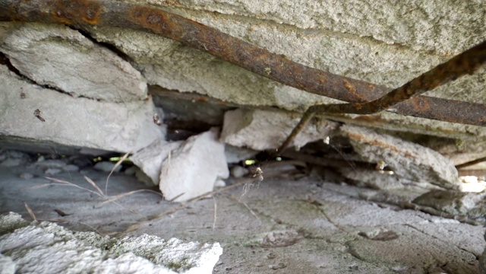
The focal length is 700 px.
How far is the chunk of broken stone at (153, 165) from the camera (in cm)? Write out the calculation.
Edge pixels: (181, 140), (155, 185)
Real size ~ 3.8 cm
Size in the image = sqrt((181 - 155)**2 + (185 - 140)**2) = 52 px
Depth = focal length * real size / size in the image = 700 * 3.8 / 52 = 51.2 cm
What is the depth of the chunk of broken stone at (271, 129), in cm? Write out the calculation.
Edge pixels: (223, 115), (336, 128)
Real size ~ 8.8 cm
Size in the image = sqrt((336 - 223)**2 + (128 - 115)**2) = 114 px
Depth = focal length * real size / size in the image = 700 * 8.8 / 114 = 54.0 cm
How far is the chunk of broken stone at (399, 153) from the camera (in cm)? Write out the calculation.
Edge pixels: (340, 132), (457, 171)
Real size ~ 9.1 cm
Size in the image = sqrt((457 - 340)**2 + (171 - 132)**2) = 123 px
Depth = focal length * real size / size in the image = 700 * 9.1 / 123 = 51.8 cm
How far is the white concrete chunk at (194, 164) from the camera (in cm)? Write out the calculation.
Edge pixels: (158, 185), (225, 156)
Real size ~ 5.5 cm
Size in the image = sqrt((225 - 158)**2 + (185 - 156)**2) = 73 px
Depth = focal length * real size / size in the image = 700 * 5.5 / 73 = 52.7 cm
